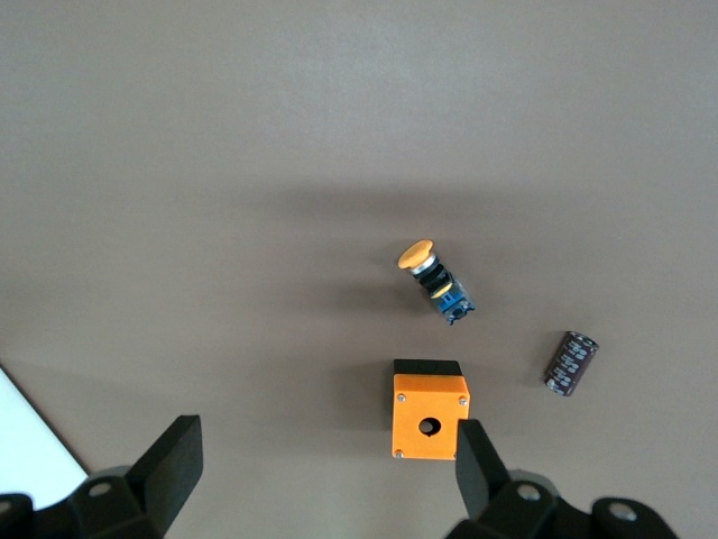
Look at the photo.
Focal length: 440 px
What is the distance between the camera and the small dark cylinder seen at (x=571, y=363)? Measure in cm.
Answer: 43.4
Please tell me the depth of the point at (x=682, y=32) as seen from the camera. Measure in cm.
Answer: 36.1
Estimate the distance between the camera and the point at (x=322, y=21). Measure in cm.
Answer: 37.2
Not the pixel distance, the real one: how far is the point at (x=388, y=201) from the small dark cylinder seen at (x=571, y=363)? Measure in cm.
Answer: 24.5
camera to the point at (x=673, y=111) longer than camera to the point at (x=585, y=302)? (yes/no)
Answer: no
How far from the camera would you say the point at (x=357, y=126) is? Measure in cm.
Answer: 39.7
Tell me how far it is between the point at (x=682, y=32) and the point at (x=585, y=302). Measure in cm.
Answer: 24.8
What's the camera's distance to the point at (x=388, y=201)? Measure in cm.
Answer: 41.7
